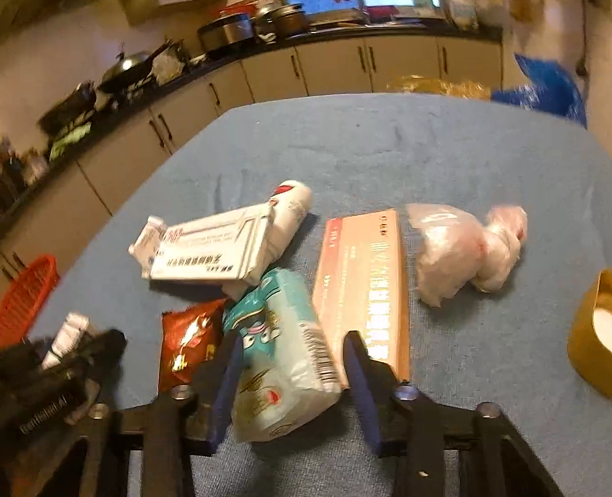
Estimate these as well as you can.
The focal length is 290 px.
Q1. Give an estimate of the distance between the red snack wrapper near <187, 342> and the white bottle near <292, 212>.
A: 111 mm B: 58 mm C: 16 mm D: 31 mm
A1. A: 111 mm

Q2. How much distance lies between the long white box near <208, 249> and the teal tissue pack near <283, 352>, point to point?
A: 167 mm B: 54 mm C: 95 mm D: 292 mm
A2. C: 95 mm

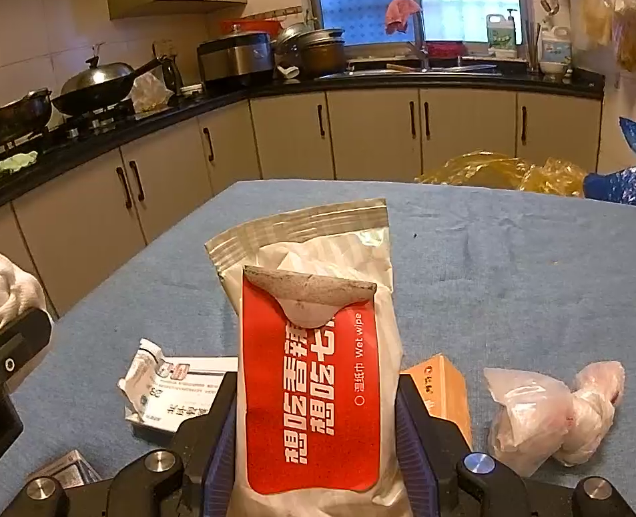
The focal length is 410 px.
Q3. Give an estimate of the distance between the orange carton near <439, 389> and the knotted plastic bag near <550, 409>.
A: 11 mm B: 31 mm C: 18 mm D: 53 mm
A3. D: 53 mm

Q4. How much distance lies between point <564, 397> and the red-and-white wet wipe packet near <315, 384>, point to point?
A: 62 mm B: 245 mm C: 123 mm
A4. C: 123 mm

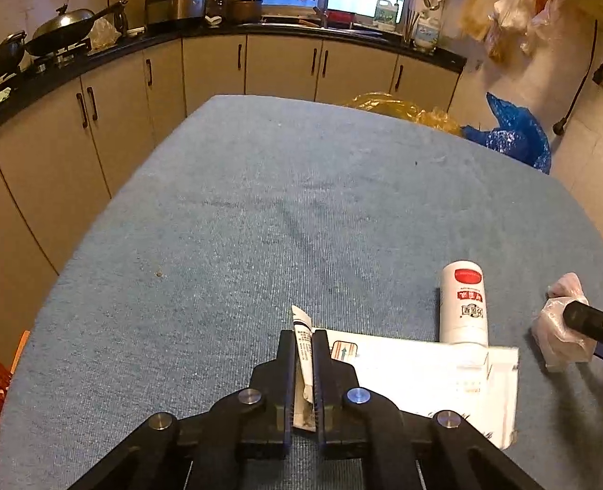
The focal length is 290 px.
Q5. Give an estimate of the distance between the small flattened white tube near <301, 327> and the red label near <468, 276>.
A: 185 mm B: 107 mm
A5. B: 107 mm

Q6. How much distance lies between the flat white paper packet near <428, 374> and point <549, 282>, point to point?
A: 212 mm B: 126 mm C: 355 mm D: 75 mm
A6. A: 212 mm

